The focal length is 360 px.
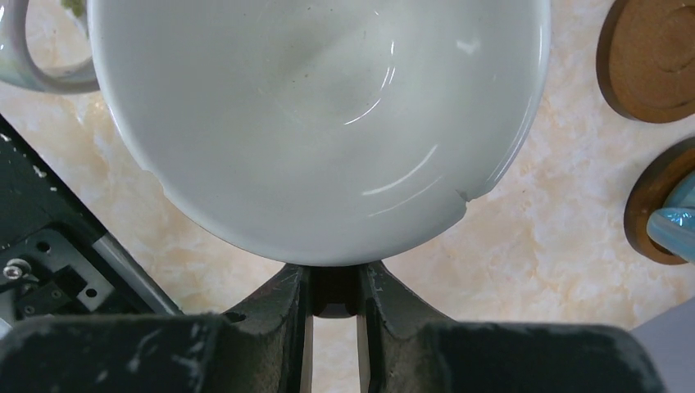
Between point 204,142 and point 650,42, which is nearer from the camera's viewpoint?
point 204,142

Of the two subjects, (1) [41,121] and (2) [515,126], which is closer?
(2) [515,126]

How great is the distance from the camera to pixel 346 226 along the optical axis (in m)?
0.111

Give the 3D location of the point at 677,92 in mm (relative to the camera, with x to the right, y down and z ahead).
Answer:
(233, -75, 248)

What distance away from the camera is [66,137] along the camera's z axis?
8.13 inches

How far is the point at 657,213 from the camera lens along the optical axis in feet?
0.843

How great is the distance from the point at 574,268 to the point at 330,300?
0.269m

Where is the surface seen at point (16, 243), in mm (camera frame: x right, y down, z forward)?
(-203, 27, 215)

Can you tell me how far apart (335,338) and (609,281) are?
24.5cm

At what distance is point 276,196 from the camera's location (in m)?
0.109

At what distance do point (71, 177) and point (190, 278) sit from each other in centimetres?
9.7

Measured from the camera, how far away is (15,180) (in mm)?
208

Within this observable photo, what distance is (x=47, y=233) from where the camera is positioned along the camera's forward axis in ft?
0.709

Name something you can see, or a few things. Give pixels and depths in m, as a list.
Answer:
- wide white cup [320, 123]: 0.128 m

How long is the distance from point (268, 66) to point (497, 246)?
0.230 meters

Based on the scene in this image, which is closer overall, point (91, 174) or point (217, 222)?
point (217, 222)

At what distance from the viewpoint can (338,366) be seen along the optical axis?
295mm

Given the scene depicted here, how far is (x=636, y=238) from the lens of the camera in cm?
28.9
